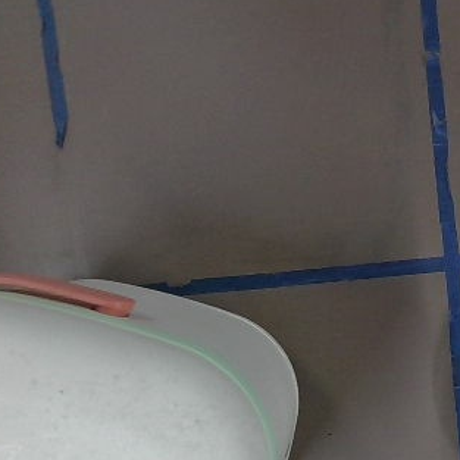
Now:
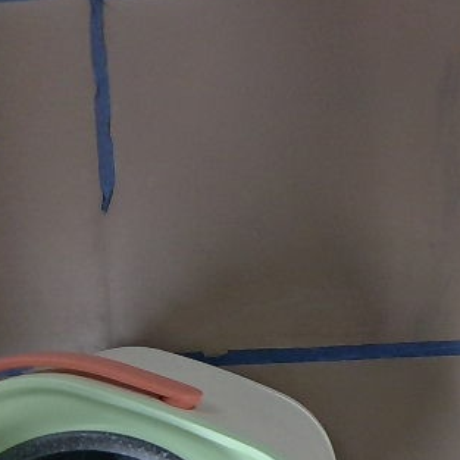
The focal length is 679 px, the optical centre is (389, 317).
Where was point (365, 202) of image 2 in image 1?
[316, 123]
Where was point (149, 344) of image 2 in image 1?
[113, 278]
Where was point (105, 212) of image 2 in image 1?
[60, 147]
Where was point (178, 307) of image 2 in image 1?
[139, 240]
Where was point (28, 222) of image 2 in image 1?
out of view
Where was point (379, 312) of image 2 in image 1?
[338, 234]
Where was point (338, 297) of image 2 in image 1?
[296, 221]
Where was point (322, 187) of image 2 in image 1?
[273, 111]
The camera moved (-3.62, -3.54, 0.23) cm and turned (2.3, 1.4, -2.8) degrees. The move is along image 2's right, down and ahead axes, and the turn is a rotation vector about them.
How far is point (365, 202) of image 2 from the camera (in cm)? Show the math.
Match in image 1: (316, 123)
Lens distortion: small
Without the rotation = (316, 123) rotated by (-2.3, -1.4, 2.8) degrees = (309, 148)
Parallax in x = 309 - 365 = -56 px
Pixels from centre = 309 - 389 = -80 px
Depth = (focal length * move right - pixels from centre * move ahead) / parallax = (679 * (-3.62) - (-80) * 0.23) / (-56) = (-2457.98 - (-18.4)) / (-56) = -2439.58 / (-56) = 43.6 cm
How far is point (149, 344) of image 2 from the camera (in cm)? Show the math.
Match in image 1: (113, 278)
Lens distortion: small
Without the rotation = (113, 278) rotated by (-2.3, -1.4, 2.8) degrees = (96, 291)
Parallax in x = 96 - 149 = -53 px
Pixels from centre = 96 - 389 = -293 px
Depth = (focal length * move right - pixels from centre * move ahead) / parallax = (679 * (-3.62) - (-293) * 0.23) / (-53) = (-2457.98 - (-67.39)) / (-53) = -2390.59 / (-53) = 45.1 cm
